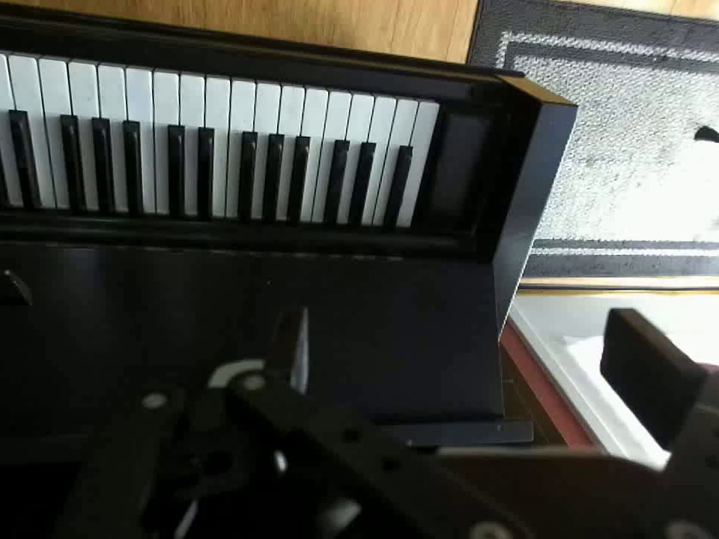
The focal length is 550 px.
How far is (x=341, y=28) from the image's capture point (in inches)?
47.73

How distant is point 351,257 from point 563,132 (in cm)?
24.7

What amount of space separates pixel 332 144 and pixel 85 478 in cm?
50.7

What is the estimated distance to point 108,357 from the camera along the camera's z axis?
47.1 centimetres

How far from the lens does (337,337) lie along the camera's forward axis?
0.53 m

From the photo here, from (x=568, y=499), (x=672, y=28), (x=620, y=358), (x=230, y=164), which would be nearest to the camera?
(x=568, y=499)

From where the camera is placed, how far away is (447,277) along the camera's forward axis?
607 millimetres

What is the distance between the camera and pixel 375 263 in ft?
1.97

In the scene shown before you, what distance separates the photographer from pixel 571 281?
5.439 feet

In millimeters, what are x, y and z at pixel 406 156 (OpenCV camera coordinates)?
(50, -120, 585)

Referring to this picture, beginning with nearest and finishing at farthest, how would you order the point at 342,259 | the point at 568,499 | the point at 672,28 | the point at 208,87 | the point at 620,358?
1. the point at 568,499
2. the point at 620,358
3. the point at 208,87
4. the point at 342,259
5. the point at 672,28

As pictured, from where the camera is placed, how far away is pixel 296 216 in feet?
1.97

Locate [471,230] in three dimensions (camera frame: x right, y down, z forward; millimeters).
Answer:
(130, -45, 641)

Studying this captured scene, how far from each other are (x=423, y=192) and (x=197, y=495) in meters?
0.53

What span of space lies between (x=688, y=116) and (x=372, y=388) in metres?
1.38

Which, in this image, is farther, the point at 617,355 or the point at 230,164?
the point at 230,164

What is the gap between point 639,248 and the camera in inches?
64.97

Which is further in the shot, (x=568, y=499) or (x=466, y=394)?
(x=466, y=394)

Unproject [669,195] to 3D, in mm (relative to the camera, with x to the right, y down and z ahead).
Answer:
(880, -210, 1582)

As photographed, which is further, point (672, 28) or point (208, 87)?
point (672, 28)

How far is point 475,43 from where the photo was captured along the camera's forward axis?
1268 millimetres

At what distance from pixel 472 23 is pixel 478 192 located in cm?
81.3

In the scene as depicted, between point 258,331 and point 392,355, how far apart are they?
0.432ft
